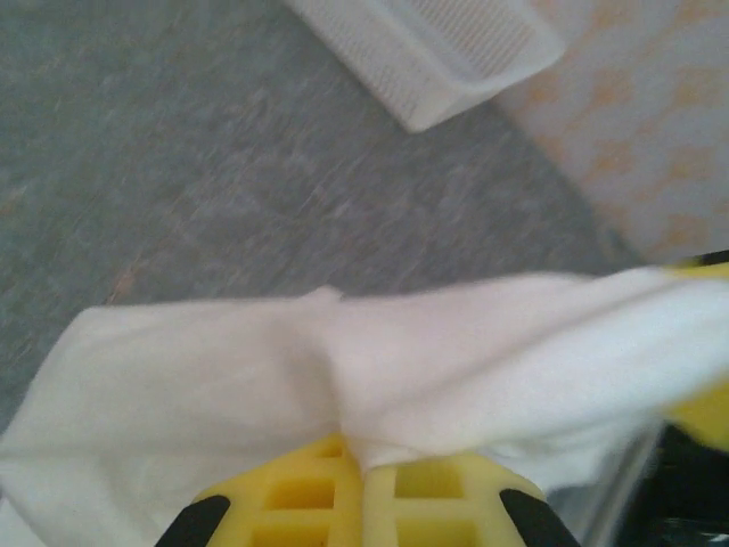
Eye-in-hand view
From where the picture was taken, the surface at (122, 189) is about 363mm away.
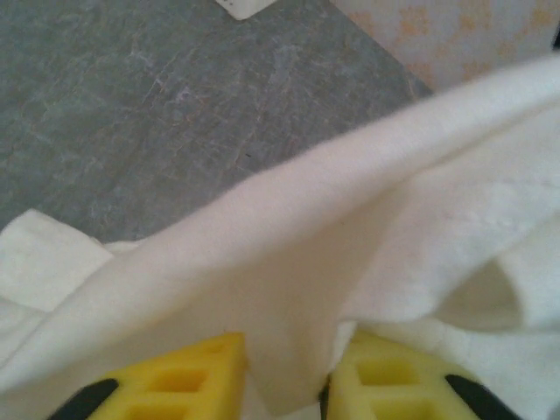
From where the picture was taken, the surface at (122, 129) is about 347mm away.
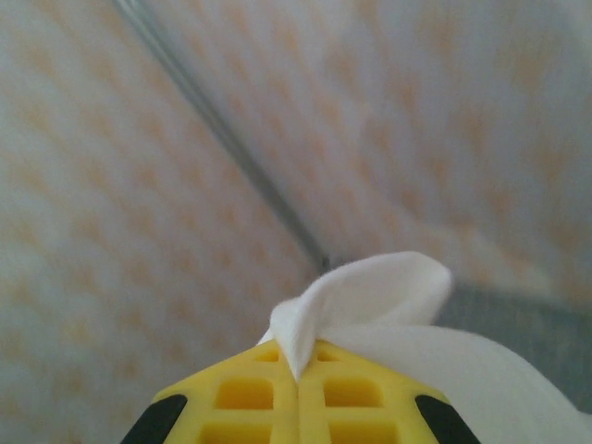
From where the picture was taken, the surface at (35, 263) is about 593mm away.
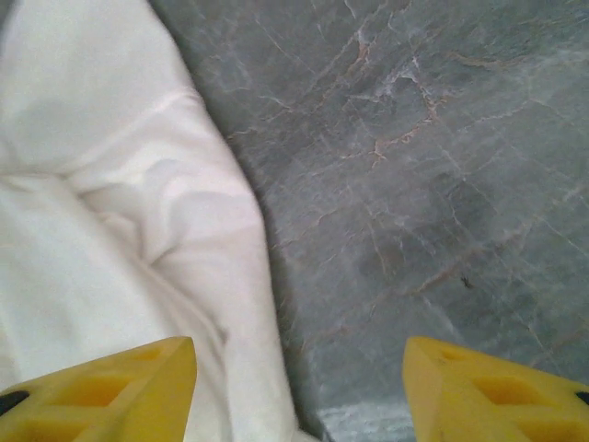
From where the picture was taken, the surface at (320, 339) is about 199mm away.
